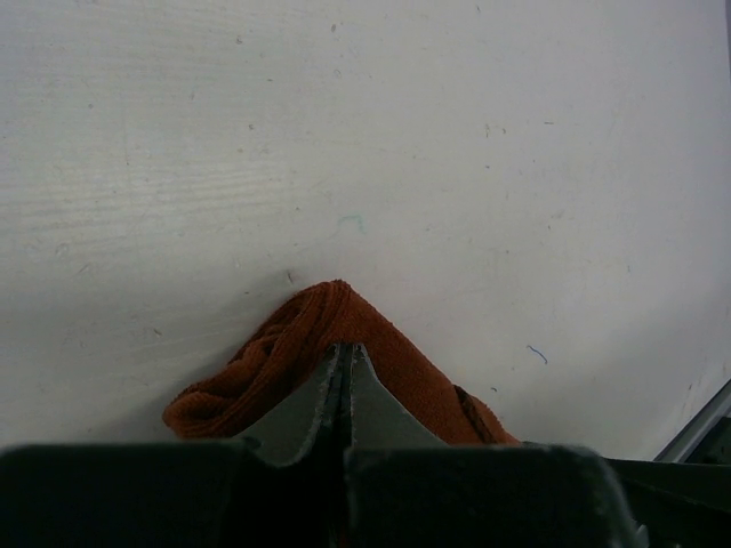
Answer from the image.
Question: Need depth of point (648, 104) from the camera.
[a] 1637 mm [b] 370 mm [c] 176 mm [d] 779 mm
Answer: [b]

Question: Any idea how far point (624, 412) is from point (346, 420)?
[a] 163 mm [b] 231 mm [c] 327 mm [d] 463 mm
Answer: [c]

Question: I want to know how far point (656, 524) is from the camera.
[a] 512 mm [b] 295 mm [c] 98 mm [d] 170 mm
Answer: [d]

Question: Depth-wise, point (624, 412) or point (420, 216): which comes first?
[a] point (624, 412) [b] point (420, 216)
Answer: [b]

Question: Which object lies further away from the lens, point (346, 420) or point (238, 18)?
[a] point (238, 18) [b] point (346, 420)
Answer: [a]

Question: Estimate the distance between the camera and point (705, 320).
[a] 446 mm [b] 267 mm
Answer: [a]

